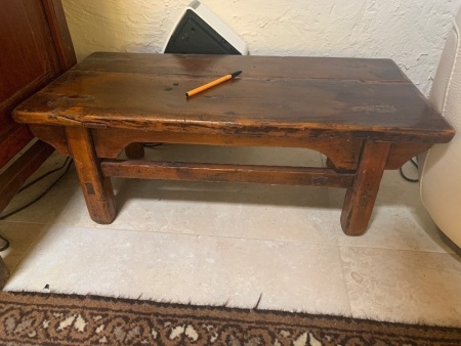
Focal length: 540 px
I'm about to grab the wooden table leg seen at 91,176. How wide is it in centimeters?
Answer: 4.1 cm
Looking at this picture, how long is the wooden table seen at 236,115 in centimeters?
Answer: 74.4 cm
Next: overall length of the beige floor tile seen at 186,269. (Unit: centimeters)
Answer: 56.2 cm
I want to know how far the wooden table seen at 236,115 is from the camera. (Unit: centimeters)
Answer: 86.7 cm
